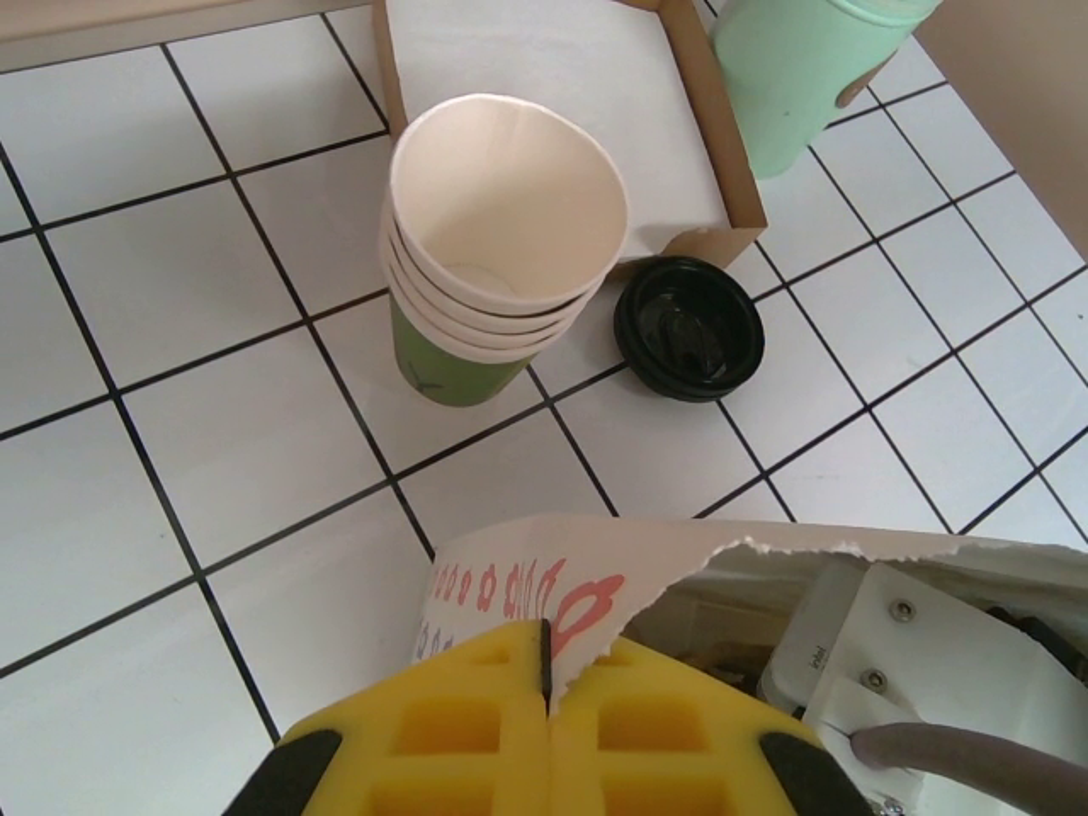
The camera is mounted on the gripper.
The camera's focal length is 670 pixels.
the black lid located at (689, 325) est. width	9cm
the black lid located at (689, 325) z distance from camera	41cm
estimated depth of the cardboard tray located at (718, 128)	44cm
